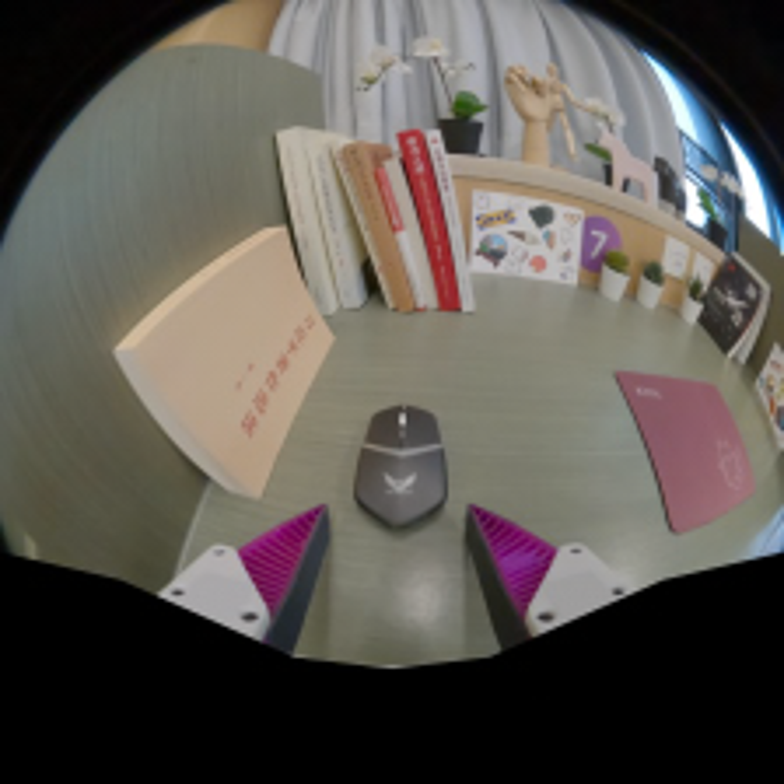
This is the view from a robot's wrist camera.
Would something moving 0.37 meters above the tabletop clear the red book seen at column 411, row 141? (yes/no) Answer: Yes.
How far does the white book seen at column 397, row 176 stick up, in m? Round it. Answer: I'd say 0.20 meters.
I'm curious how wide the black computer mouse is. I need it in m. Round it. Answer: Something like 0.06 meters.
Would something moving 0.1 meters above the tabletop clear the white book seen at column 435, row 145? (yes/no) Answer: No.
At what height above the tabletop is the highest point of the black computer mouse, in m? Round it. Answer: Its top is 0.03 meters up.
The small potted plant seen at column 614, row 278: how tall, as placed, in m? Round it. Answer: I'd say 0.08 meters.
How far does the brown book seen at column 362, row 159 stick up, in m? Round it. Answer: It stands 0.22 meters high.
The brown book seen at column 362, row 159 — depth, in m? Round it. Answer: About 0.27 meters.
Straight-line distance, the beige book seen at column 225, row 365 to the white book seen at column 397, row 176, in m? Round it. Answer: 0.27 meters
